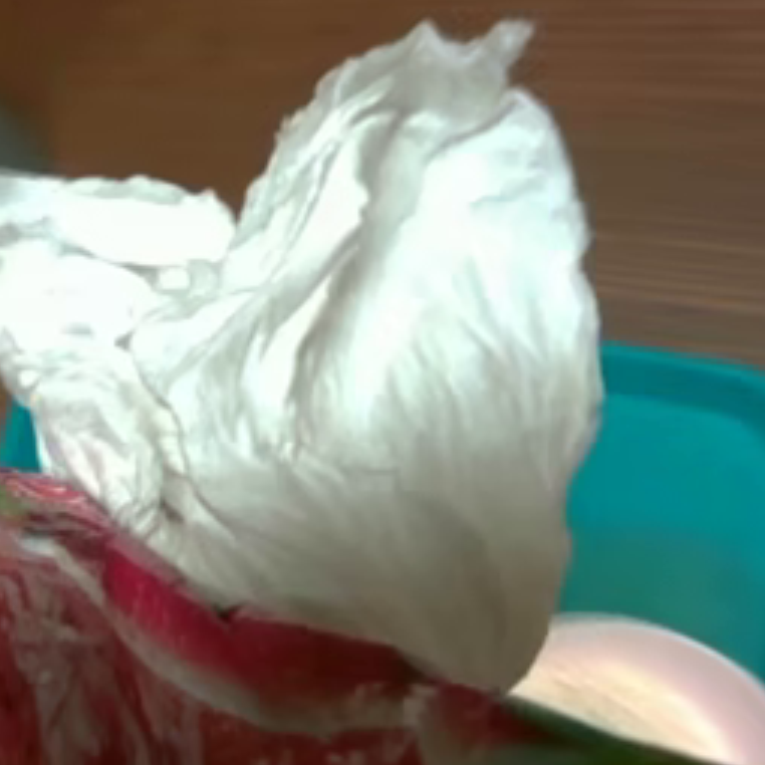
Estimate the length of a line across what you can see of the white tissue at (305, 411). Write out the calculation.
True span ≈ 7.1 cm
Edge pixels: (86, 487), (595, 311)
Apparent span = √((595 - 86)² + (487 - 311)²) = 539 px
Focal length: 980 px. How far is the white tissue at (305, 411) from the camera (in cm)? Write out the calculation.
Distance from the camera = focal length · true span / apparent span = 980 · 7.1 / 539 = 12.9 cm
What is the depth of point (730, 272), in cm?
34.7
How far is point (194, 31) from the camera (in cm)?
43.1
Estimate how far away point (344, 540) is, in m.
0.123
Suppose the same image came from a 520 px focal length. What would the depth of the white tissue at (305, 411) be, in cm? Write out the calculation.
Distance from the camera = focal length · true span / apparent span = 520 · 7.1 / 539 = 6.8 cm
